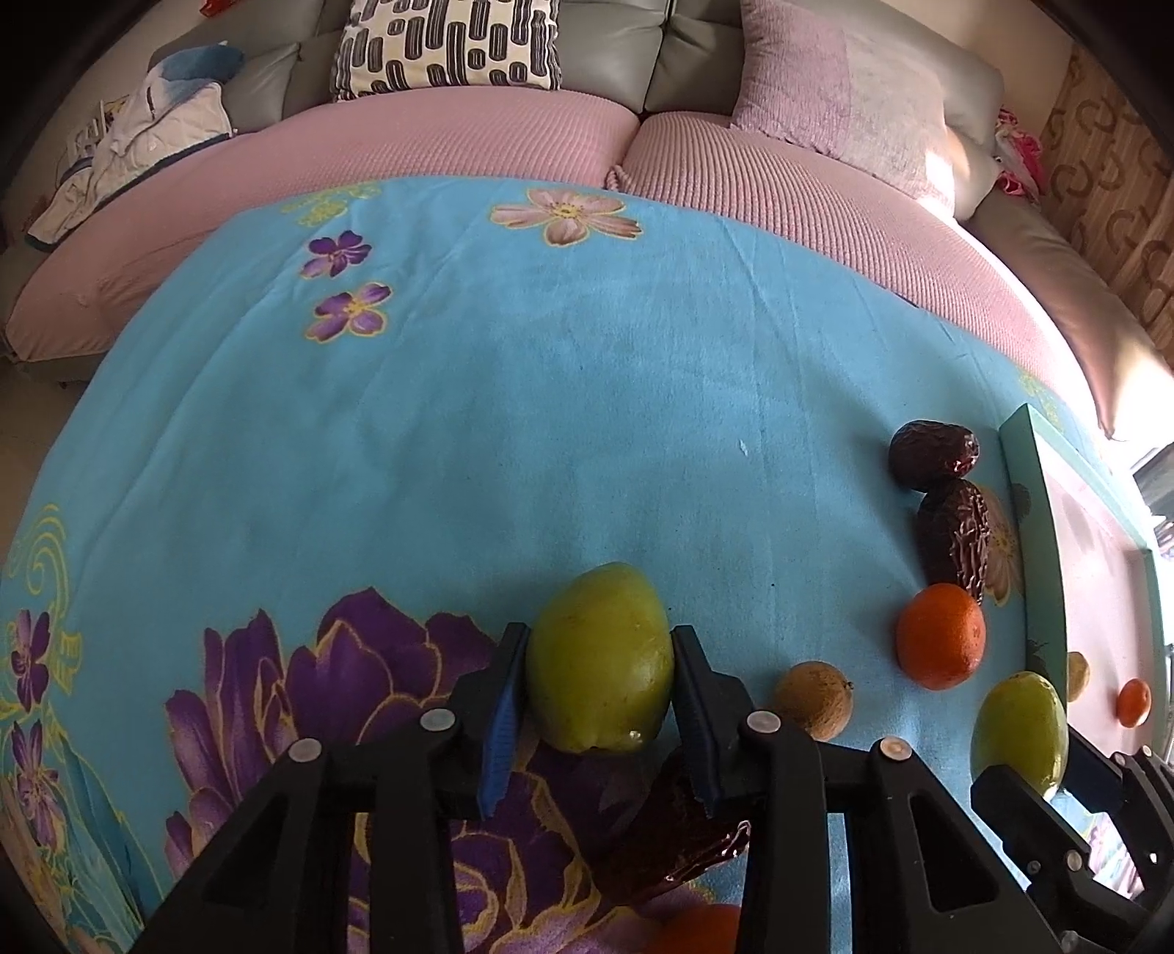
If the small brown fruit near (813, 697) and the green fruit near (601, 647) are sorted by x with reverse=False, which ends up last, the green fruit near (601, 647) or the small brown fruit near (813, 697)? Answer: The small brown fruit
If someone pokes the right side of the small brown fruit near (813, 697) from the camera's perspective, does it slide farther or closer with respect to the green fruit near (601, 647)? Answer: Closer
If a depth map placed the green fruit near (601, 647) at the distance where the wrinkled dark date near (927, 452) really is, would the mapped distance for the green fruit near (601, 647) be too high or too low? Answer: Too high
